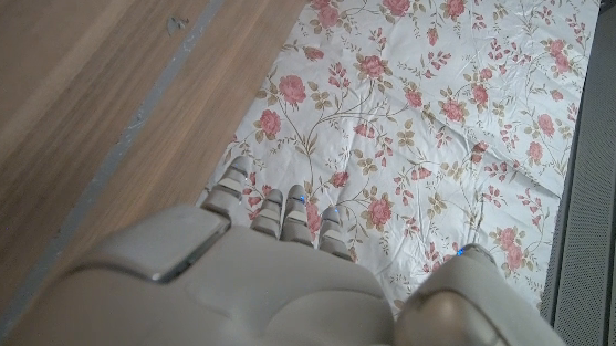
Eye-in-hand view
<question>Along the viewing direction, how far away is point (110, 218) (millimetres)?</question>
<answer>Approximately 266 millimetres</answer>
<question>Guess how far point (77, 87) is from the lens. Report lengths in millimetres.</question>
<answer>Approximately 180 millimetres</answer>
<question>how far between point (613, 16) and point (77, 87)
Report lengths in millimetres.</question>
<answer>Approximately 2508 millimetres</answer>
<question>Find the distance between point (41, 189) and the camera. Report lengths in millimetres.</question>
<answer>Approximately 185 millimetres</answer>
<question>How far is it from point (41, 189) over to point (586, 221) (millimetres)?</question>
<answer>Approximately 1818 millimetres</answer>
